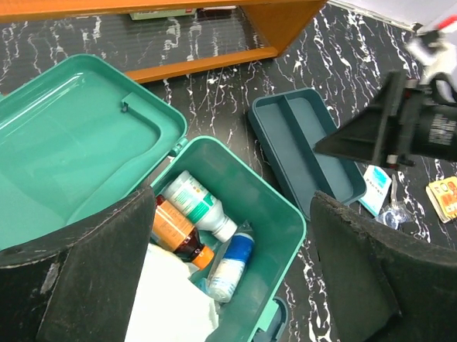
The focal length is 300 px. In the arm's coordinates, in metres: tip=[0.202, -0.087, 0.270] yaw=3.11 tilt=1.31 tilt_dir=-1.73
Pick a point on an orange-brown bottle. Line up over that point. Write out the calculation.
Orange-brown bottle: pixel (173, 230)
Where the gripper would land: (143, 250)
Offset right in the picture ≈ 0.024 m
Offset up in the picture ≈ 0.019 m
Picture right, in the arm's axes = (cos(yaw), sin(yaw)) = (cos(3.11), sin(3.11)) = (-1.000, 0.032)
Picture up, in the arm's axes = (-sin(yaw), cos(yaw)) = (-0.032, -1.000)
Move = offset right · picture right + offset up · picture up = 0.024 · (-1.000, 0.032) + 0.019 · (-0.032, -1.000) = (-0.025, -0.018) m
Goal = tip + move = (0.202, -0.087) + (-0.025, -0.018) = (0.177, -0.105) m
Distance to move = √((-0.025)² + (-0.018)²) = 0.031 m
Lined up already (within 0.02 m)? 0.031 ≥ 0.02, so no
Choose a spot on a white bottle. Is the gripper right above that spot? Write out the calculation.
White bottle: pixel (196, 203)
Where the gripper would land: (143, 250)
Offset right in the picture ≈ 0.049 m
Offset up in the picture ≈ 0.053 m
Picture right, in the arm's axes = (cos(yaw), sin(yaw)) = (cos(3.11), sin(3.11)) = (-1.000, 0.032)
Picture up, in the arm's axes = (-sin(yaw), cos(yaw)) = (-0.032, -1.000)
Move = offset right · picture right + offset up · picture up = 0.049 · (-1.000, 0.032) + 0.053 · (-0.032, -1.000) = (-0.051, -0.051) m
Goal = tip + move = (0.202, -0.087) + (-0.051, -0.051) = (0.151, -0.138) m
Distance to move = √((-0.051)² + (-0.051)²) = 0.072 m
Lined up (within 0.02 m)? 0.072 ≥ 0.02, so no
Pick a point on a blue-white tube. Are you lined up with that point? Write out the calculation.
Blue-white tube: pixel (228, 260)
Where the gripper would land: (143, 250)
Offset right in the picture ≈ 0.092 m
Offset up in the picture ≈ -0.011 m
Picture right, in the arm's axes = (cos(yaw), sin(yaw)) = (cos(3.11), sin(3.11)) = (-1.000, 0.032)
Picture up, in the arm's axes = (-sin(yaw), cos(yaw)) = (-0.032, -1.000)
Move = offset right · picture right + offset up · picture up = 0.092 · (-1.000, 0.032) + (-0.011) · (-0.032, -1.000) = (-0.092, 0.014) m
Goal = tip + move = (0.202, -0.087) + (-0.092, 0.014) = (0.110, -0.073) m
Distance to move = √((-0.092)² + 0.014²) = 0.093 m
Lined up (within 0.02 m)? 0.093 ≥ 0.02, so no
